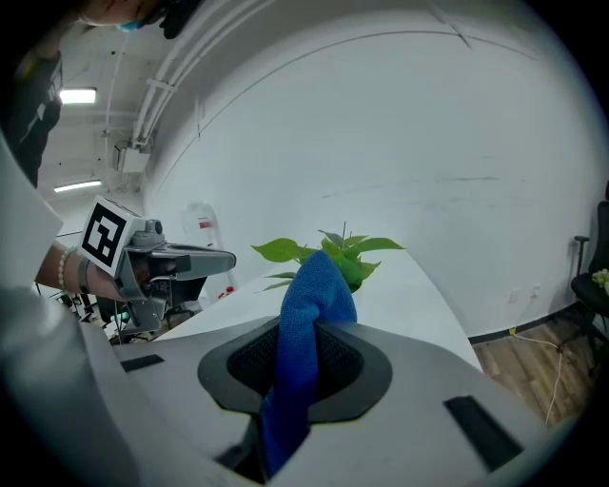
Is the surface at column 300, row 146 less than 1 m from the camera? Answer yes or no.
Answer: yes
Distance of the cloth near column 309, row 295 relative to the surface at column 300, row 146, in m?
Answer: roughly 0.893 m
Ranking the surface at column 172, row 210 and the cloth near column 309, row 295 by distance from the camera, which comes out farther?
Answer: the surface at column 172, row 210
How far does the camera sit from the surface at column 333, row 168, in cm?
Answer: roughly 71.2 cm
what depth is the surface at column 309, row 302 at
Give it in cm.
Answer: roughly 9.3 cm
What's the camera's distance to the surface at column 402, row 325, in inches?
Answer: roughly 9.1 in
